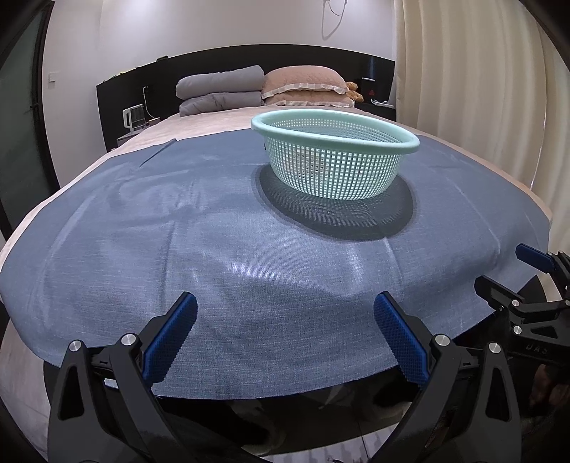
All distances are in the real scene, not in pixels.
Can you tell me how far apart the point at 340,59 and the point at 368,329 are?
2144 mm

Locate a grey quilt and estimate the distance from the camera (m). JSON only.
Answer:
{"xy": [221, 91], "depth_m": 1.224}

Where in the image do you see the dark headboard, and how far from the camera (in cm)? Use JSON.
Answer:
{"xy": [249, 57], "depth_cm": 138.8}

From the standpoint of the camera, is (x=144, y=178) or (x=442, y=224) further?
(x=144, y=178)

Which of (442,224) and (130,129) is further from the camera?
(130,129)

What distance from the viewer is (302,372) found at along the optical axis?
0.458 feet

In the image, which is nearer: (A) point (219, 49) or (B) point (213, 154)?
(B) point (213, 154)

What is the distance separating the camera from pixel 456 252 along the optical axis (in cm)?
18.7

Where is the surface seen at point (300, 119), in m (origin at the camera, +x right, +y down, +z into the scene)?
(0.025, -0.170, 0.305)

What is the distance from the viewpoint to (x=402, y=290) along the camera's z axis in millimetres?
167

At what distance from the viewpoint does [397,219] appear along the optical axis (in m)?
0.218

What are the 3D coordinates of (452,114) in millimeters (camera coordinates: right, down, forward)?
(1117, -767, 964)

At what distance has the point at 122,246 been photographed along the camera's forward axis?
185 mm

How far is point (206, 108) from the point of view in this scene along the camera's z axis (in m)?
1.237

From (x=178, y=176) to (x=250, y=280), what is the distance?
214 mm

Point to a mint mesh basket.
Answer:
(335, 160)

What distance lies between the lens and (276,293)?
166 millimetres

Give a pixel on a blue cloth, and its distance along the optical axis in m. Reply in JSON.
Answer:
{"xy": [214, 249], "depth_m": 0.187}

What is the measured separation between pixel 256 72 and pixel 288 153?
1457mm

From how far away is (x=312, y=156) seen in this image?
0.187 m

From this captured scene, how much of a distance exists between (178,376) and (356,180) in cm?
23.1
